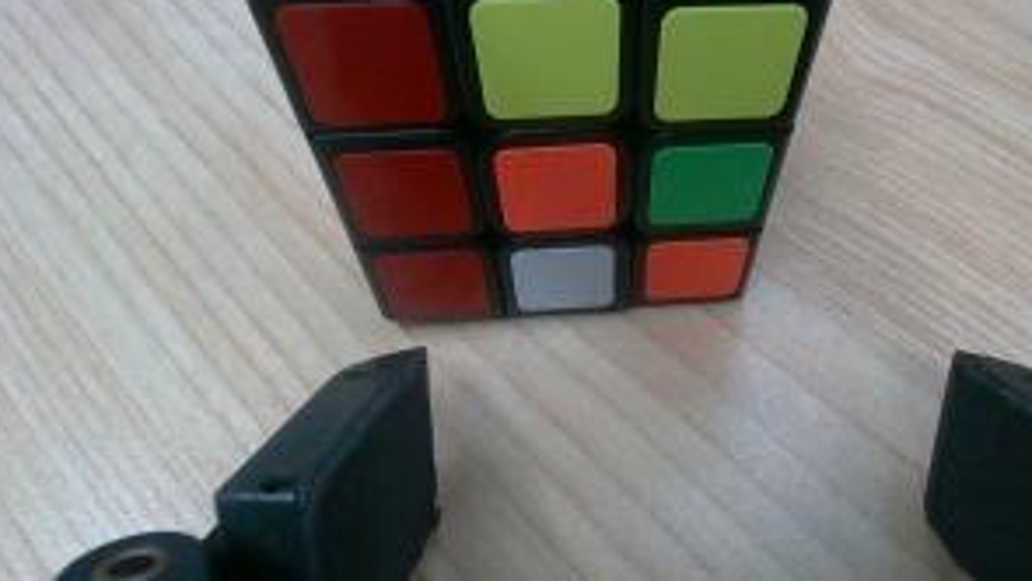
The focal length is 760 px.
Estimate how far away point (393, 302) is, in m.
0.102
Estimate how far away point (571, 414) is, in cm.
11.1
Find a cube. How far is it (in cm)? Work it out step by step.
Position in the image: (543, 131)
Edges: (306, 136), (788, 136)
Size in pixels = 788 - 306 = 482 px
Real size: about 4.8 cm
Distance from the camera = focal length * real size / size in pixels = 760 * 4.8 / 482 = 7.6 cm
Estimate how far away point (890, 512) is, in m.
0.104
